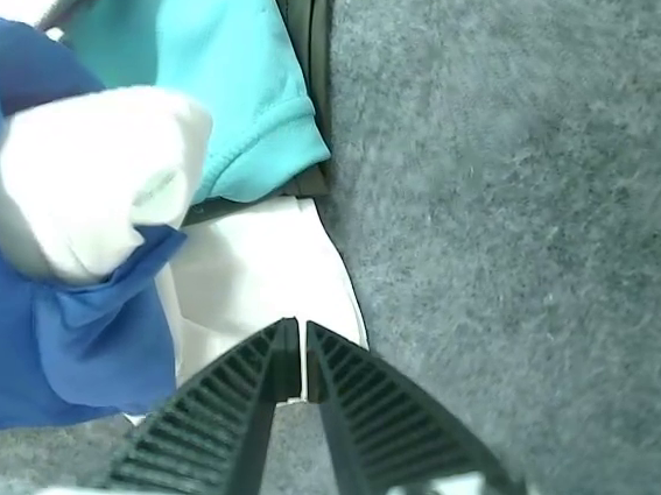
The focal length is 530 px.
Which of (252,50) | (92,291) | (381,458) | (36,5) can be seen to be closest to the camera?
(381,458)

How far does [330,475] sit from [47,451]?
146 mm

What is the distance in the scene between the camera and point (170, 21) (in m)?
0.213

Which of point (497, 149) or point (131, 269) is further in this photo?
point (497, 149)

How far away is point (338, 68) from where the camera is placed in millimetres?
244

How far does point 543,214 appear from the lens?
9.48 inches

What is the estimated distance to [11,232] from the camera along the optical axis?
12.3cm

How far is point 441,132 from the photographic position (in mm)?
242

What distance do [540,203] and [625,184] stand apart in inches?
1.48

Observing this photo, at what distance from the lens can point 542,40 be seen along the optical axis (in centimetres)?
23.7

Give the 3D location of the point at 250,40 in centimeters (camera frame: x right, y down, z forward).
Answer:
(-3.3, -8.4, 21.5)

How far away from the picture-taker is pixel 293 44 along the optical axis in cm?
23.7

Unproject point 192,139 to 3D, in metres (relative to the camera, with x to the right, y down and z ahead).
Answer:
(-0.032, -0.025, 0.124)

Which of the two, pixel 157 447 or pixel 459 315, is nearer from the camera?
pixel 157 447

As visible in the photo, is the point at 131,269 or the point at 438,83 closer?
the point at 131,269

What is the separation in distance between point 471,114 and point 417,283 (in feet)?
0.267

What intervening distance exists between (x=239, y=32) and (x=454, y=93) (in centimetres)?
9.9

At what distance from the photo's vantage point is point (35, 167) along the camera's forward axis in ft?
0.384

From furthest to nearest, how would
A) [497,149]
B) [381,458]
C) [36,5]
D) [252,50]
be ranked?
[497,149]
[252,50]
[36,5]
[381,458]

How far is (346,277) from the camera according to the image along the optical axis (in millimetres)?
245

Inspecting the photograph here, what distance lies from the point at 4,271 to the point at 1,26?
0.058 meters

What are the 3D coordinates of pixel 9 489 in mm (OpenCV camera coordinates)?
(-165, 125, 271)

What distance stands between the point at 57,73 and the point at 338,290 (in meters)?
0.142
